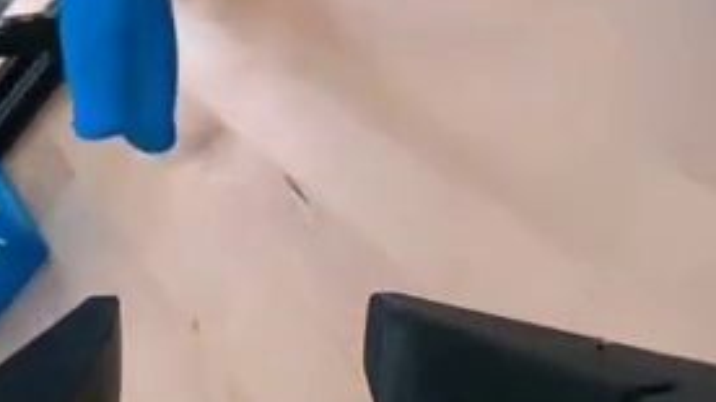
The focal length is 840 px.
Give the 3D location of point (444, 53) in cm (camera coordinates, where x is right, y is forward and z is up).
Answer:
(4.1, 44.1, 7.4)

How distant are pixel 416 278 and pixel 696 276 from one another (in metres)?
0.109

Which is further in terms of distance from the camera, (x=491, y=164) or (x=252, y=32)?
(x=252, y=32)

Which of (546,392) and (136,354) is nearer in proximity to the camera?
(546,392)

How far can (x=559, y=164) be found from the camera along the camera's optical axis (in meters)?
0.376

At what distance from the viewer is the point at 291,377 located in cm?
39.2

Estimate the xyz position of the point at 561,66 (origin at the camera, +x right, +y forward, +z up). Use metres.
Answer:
(0.087, 0.400, 0.060)

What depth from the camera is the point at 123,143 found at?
21.89 inches

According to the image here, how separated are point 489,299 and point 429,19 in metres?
0.168

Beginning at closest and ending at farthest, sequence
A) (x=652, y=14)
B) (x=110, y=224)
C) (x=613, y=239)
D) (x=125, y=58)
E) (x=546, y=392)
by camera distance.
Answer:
(x=546, y=392) → (x=125, y=58) → (x=613, y=239) → (x=652, y=14) → (x=110, y=224)

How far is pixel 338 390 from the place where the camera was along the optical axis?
37.6cm

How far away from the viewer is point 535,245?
0.363 meters

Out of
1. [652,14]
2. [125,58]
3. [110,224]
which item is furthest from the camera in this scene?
[110,224]

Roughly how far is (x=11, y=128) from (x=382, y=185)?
14.26 inches

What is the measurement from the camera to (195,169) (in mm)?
500

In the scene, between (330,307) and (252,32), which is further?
(252,32)

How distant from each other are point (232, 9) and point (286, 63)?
0.280ft

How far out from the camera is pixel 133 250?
1.623 feet

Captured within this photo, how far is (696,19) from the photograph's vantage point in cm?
37.8

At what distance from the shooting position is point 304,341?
397mm

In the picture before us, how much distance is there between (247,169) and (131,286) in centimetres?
9.7

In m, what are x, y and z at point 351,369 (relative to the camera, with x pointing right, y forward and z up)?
(-0.004, 0.378, -0.074)
